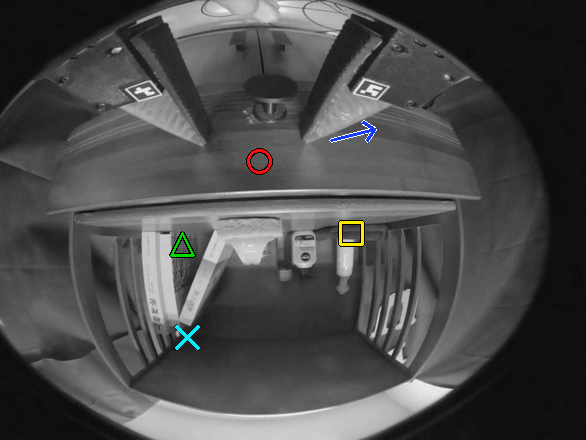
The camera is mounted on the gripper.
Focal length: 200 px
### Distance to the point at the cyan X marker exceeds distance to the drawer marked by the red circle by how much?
Approx. 27.2 centimeters.

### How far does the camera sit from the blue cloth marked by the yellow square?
Approx. 40.3 centimeters.

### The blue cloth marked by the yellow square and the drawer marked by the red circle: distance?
Approx. 31.2 centimeters.

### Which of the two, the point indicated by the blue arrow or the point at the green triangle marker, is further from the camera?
The point at the green triangle marker.

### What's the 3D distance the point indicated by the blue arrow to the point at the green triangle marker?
Approx. 43.1 centimeters.

